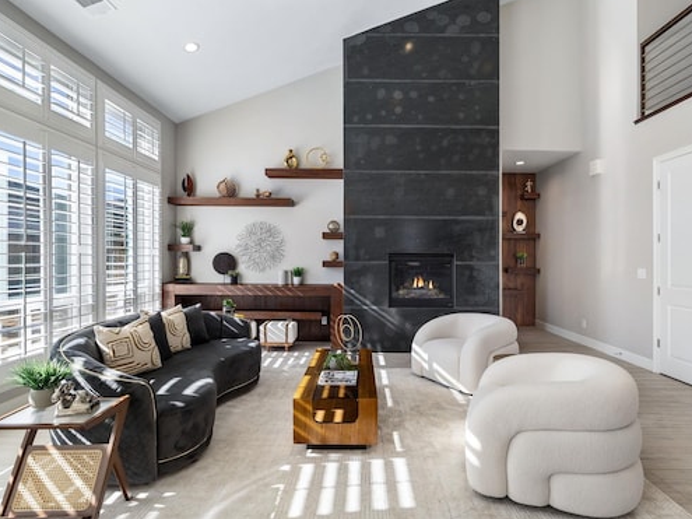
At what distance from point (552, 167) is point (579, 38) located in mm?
1851

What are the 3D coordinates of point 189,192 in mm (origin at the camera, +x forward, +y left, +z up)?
(6597, 2274, 986)

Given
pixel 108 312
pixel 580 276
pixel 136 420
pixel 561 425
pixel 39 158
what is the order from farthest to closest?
pixel 580 276 → pixel 108 312 → pixel 39 158 → pixel 136 420 → pixel 561 425

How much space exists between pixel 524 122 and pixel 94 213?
5.41 metres

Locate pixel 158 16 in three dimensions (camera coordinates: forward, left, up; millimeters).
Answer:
(4244, 1735, 2279)

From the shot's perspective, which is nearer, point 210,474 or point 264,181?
point 210,474

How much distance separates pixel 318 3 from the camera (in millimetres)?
4771

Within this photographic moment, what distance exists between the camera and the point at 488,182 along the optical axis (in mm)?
5502

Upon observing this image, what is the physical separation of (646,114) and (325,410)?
15.6 ft

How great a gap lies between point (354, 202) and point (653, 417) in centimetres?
393

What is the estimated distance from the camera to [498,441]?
83.6 inches

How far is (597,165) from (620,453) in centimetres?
456

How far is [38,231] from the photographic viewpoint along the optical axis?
3847 millimetres

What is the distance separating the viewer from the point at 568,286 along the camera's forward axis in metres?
6.28

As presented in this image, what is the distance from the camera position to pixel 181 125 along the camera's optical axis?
6.72 metres

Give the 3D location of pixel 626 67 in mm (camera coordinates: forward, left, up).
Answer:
(4941, -3387, 2306)

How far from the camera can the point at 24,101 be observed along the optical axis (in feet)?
12.3

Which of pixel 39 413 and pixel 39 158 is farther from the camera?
pixel 39 158

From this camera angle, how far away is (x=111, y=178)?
504cm

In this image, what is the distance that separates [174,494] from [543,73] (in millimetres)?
6365

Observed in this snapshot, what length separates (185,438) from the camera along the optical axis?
106 inches

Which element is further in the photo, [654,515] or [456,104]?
[456,104]

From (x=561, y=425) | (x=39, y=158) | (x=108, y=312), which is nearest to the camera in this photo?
(x=561, y=425)
